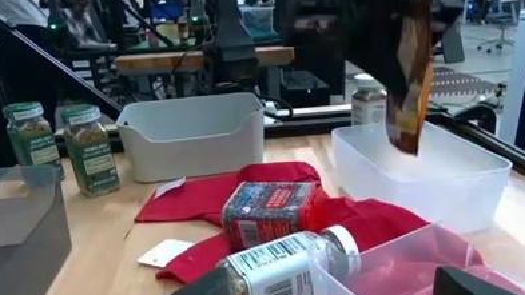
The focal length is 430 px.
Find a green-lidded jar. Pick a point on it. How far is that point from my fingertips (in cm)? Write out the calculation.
Where the fingertips would meet: at (335, 286), depth ~ 10.9 cm
Green-lidded jar: at (87, 140), depth ~ 53.3 cm
Ahead = object depth - fingertip depth = 53.3 - 10.9 = 42.4 cm
Right of the fingertips ~ -26.5 cm
Down from the fingertips ~ -10.8 cm
Straight-line distance = sqrt(ahead**2 + right**2 + down**2) = sqrt(42.4**2 + (-26.5)**2 + (-10.8)**2) = 51.2 cm
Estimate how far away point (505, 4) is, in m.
4.487
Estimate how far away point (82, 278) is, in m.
0.393
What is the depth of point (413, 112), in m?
0.374
